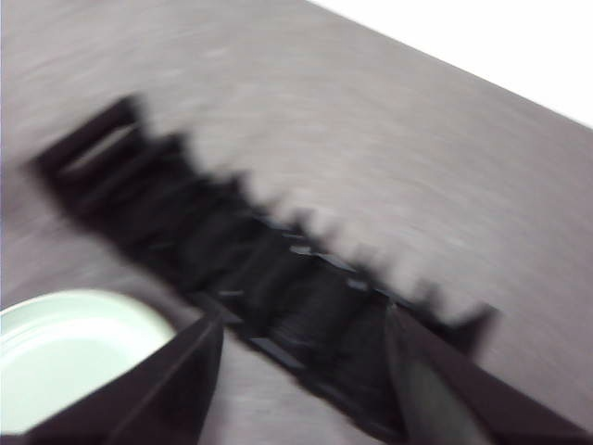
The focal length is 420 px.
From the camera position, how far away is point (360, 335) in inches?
14.84

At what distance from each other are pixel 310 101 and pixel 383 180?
0.152m

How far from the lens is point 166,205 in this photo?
0.419 m

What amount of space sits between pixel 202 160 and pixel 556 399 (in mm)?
422

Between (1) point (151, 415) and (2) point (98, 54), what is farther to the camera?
(2) point (98, 54)

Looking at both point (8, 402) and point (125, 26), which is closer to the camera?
point (8, 402)

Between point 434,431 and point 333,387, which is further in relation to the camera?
point 333,387

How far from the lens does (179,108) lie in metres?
0.524

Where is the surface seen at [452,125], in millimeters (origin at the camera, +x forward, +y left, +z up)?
(547, -194, 125)

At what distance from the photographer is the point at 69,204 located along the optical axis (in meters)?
0.400

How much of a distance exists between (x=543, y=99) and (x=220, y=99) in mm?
442

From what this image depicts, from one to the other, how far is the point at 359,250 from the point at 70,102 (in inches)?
15.49

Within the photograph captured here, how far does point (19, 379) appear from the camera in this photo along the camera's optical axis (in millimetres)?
341

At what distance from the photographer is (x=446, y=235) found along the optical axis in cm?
45.3

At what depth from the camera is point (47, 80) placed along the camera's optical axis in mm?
530

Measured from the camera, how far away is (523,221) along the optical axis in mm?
470

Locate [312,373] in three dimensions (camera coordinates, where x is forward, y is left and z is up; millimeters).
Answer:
(338, -7, -123)
